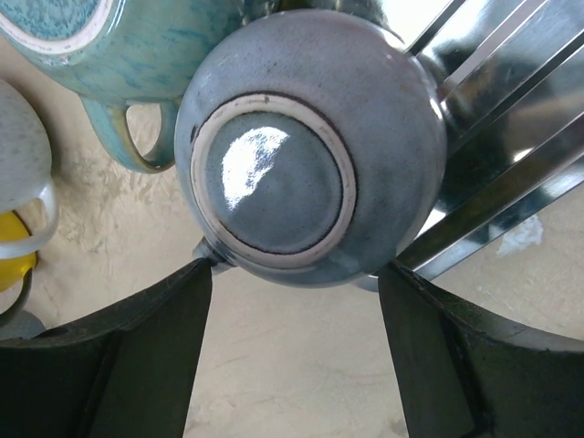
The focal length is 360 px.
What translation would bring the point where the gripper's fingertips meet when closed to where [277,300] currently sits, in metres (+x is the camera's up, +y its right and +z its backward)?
(-0.033, -0.013, -0.093)

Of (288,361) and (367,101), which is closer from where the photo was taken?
(367,101)

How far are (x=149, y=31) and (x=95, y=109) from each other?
0.051 meters

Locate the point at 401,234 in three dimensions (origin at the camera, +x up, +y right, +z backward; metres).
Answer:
(-0.003, 0.032, -0.113)

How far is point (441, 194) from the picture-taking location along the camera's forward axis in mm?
176

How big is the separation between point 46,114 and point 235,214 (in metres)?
0.219

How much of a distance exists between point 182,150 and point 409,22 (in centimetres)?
11.0

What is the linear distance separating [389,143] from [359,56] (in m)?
0.025

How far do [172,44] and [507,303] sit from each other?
0.636ft

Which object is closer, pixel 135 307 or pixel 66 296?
pixel 135 307

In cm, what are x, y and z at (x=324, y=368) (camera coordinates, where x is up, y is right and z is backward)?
(-10.1, 1.8, -25.2)

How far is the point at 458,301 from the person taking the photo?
0.097 m

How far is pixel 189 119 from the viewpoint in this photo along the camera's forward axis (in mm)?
112

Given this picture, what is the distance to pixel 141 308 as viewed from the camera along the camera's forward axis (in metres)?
0.091

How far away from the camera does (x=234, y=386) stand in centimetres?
29.8

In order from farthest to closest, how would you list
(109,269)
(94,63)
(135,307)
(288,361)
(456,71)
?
1. (109,269)
2. (288,361)
3. (456,71)
4. (94,63)
5. (135,307)

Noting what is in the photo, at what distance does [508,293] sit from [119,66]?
0.201 metres

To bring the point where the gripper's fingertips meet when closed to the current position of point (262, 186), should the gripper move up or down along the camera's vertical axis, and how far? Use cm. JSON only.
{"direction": "up", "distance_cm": 2.9}

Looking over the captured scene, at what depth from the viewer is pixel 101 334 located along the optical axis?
0.233ft

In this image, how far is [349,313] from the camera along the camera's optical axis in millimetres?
225

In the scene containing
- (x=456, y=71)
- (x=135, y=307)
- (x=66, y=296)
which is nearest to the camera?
(x=135, y=307)

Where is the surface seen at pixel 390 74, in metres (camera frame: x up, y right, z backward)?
(0.041, 0.025, -0.097)

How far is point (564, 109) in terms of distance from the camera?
0.475 ft

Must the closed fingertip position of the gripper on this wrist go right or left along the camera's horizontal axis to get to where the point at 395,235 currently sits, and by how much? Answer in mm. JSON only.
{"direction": "right", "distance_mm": 31}

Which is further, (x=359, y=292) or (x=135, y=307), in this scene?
(x=359, y=292)

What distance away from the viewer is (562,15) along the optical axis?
134mm

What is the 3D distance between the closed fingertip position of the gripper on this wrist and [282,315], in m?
0.107
